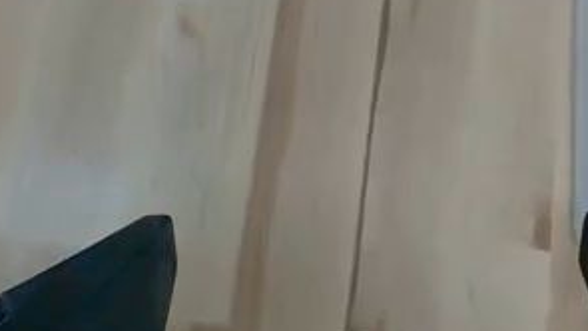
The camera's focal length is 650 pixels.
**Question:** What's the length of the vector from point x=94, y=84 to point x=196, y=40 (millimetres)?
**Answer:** about 41 millimeters

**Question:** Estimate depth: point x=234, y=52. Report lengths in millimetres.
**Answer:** about 253 millimeters

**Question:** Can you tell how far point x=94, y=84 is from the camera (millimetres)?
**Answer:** about 239 millimeters

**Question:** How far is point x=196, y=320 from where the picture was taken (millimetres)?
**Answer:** about 236 millimeters

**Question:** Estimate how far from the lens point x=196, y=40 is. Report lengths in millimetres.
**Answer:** about 250 millimeters

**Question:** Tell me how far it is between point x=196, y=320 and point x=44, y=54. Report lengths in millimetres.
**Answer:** about 109 millimeters

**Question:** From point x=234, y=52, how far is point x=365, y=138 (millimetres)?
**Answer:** about 62 millimeters

